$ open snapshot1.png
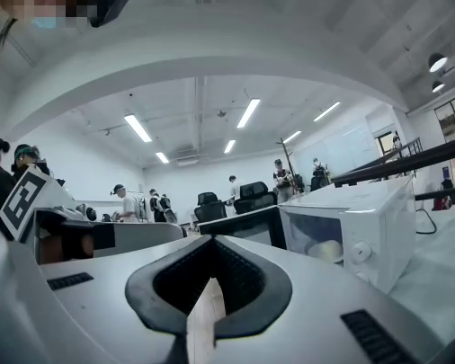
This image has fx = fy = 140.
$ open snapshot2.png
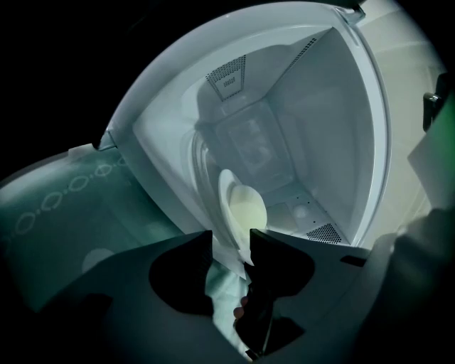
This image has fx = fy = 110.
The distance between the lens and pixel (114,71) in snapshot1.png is 66.7 centimetres.
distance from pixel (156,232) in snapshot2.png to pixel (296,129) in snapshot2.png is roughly 30.9 centimetres
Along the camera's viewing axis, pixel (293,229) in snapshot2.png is 20.0 centimetres out.
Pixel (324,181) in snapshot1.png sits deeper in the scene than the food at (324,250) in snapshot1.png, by 290.2 centimetres.
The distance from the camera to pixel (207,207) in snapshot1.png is 215.5 centimetres.
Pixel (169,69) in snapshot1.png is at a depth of 86.2 centimetres.
